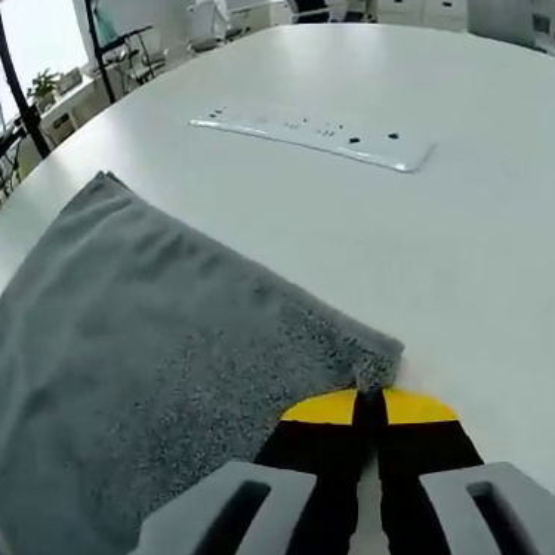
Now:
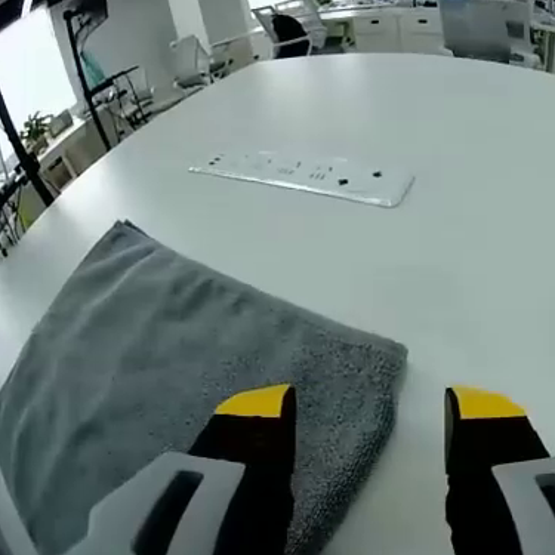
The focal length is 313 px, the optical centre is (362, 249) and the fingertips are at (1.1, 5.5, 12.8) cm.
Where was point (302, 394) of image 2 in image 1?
[272, 383]
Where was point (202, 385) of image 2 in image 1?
[156, 360]
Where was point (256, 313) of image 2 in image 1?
[227, 277]
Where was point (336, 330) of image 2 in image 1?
[321, 312]
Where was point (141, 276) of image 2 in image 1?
[112, 230]
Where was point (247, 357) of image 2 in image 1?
[210, 330]
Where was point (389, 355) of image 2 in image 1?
[378, 356]
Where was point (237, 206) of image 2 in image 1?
[231, 159]
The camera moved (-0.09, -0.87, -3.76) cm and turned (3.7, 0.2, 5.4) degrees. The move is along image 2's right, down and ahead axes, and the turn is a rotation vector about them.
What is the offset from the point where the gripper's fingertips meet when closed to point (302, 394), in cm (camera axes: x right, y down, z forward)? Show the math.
In image 1: (272, 383)
Lens distortion: significant, but it mostly cancels in the depth
With the camera's turn undone = (272, 383) rotated by (-3.7, -0.2, -5.4) degrees = (282, 416)
Parallax in y = 416 - 394 = 22 px
Pixels from centre = 416 - 249 = 167 px
Depth = (focal length * move down - pixels from centre * move ahead) / parallax = (313 * (-0.87) - 167 * (-3.76)) / 22 = (-272.31 - (-627.92)) / 22 = 355.61 / 22 = 16.2 cm
Right of the camera ~ -3.4 cm
Down from the camera ~ 8.3 cm
From the fingertips = (right, down, depth) - fingertips = (-3.4, 8.3, 16.2) - (1.1, 5.5, 12.8) = (-4.5, 2.8, 3.4) cm
Would the fingertips close on that exact spot? no
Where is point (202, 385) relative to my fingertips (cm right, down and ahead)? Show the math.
In image 1: (156, 360)
Lens distortion: too large to triangulate
Depth ~ 16.6 cm
Right of the camera ~ -10.2 cm
Down from the camera ~ 8.7 cm
From the fingertips = (right, down, depth) - fingertips = (-10.2, 8.7, 16.6) - (1.1, 5.5, 12.8) = (-11.3, 3.2, 3.8) cm
Would the fingertips close on that exact spot? no
